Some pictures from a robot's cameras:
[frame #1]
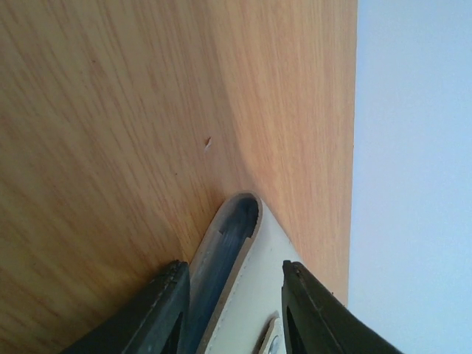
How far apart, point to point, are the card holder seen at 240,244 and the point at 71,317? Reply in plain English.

The card holder seen at 240,244 and the point at 71,317 sit about 6.0 centimetres from each other.

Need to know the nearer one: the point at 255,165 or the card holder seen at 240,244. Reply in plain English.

The nearer to the camera, of the point at 255,165 and the card holder seen at 240,244, is the card holder seen at 240,244.

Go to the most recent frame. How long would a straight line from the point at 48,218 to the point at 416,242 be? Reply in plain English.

The estimated distance from the point at 416,242 to the point at 48,218 is 43.8 centimetres.

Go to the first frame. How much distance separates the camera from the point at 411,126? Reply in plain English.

Along the camera's viewing axis, the point at 411,126 is 29.6 centimetres out.

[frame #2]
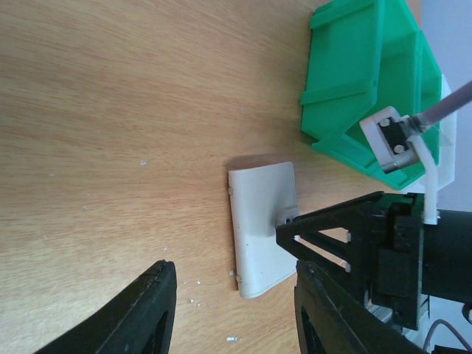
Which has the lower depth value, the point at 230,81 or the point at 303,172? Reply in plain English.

From the camera's viewpoint, the closer of the point at 230,81 and the point at 303,172 is the point at 230,81.

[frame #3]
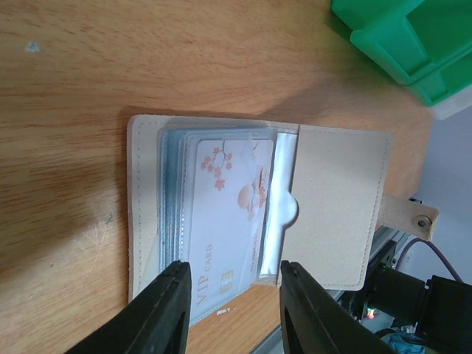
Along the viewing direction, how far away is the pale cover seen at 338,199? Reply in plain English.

From the lens, the pale cover seen at 338,199 is about 17.2 centimetres away.

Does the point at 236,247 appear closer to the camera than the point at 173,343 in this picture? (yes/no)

no

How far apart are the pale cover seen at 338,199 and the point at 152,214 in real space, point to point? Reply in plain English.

The real-world distance between the pale cover seen at 338,199 and the point at 152,214 is approximately 11.0 centimetres.

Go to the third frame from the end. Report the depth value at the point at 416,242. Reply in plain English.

Seen from the camera, the point at 416,242 lies at a depth of 38.4 centimetres.

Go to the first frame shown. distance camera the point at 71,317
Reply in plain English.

The image puts the point at 71,317 at a depth of 6.9 centimetres.

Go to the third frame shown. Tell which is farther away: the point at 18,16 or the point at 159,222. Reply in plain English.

In terms of distance to the camera, between the point at 18,16 and the point at 159,222 the larger belongs to the point at 159,222.

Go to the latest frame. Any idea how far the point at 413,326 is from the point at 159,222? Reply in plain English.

The distance from the point at 413,326 to the point at 159,222 is 40.1 centimetres.

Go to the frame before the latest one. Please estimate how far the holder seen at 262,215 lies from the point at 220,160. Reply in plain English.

The Euclidean distance from the holder seen at 262,215 to the point at 220,160 measures 5.7 centimetres.

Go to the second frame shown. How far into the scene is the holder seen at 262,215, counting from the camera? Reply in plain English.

The distance between the lens and the holder seen at 262,215 is 24.0 centimetres.

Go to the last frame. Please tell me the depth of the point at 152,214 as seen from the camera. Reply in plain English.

The distance between the lens and the point at 152,214 is 11.8 centimetres.

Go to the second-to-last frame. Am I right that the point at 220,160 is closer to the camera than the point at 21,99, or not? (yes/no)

no

